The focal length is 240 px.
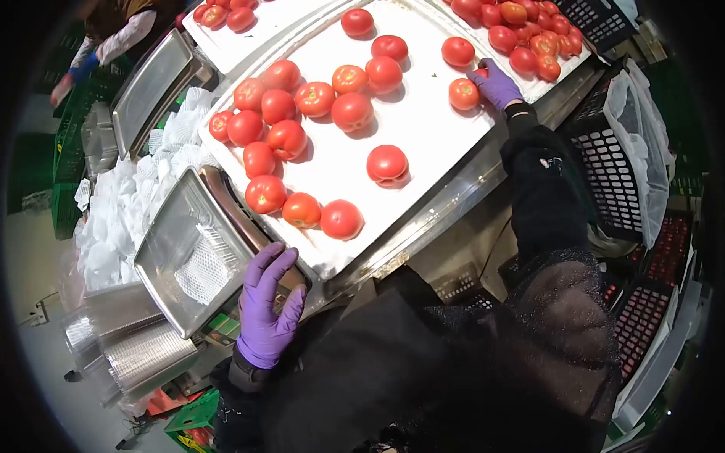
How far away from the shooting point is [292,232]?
42.5 cm

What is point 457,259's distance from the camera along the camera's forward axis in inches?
48.64

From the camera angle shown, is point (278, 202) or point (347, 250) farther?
point (347, 250)

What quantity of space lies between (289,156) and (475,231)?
1.129 meters

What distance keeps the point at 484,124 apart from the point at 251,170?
44.5 cm

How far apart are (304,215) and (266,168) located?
11.5 cm

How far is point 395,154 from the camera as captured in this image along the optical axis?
1.210ft

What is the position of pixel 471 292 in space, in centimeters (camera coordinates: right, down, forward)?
(65.3, 39.7, 126.4)

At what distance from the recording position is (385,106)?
416 mm

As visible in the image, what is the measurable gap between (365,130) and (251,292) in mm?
337

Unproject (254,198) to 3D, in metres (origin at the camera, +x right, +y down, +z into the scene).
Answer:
(-0.179, -0.047, 0.362)

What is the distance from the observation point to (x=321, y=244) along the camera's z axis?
43.1 cm

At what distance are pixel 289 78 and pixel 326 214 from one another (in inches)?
10.48

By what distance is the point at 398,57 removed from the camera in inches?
13.91

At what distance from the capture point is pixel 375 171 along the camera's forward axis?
373 mm

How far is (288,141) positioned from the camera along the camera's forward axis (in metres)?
0.366

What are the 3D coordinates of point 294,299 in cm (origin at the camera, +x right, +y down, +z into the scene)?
(-7.9, 8.5, 25.7)

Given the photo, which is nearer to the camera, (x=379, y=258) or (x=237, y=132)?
(x=237, y=132)

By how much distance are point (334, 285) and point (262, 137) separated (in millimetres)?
343

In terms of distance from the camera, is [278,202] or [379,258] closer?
[278,202]

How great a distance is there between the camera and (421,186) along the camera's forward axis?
411 mm
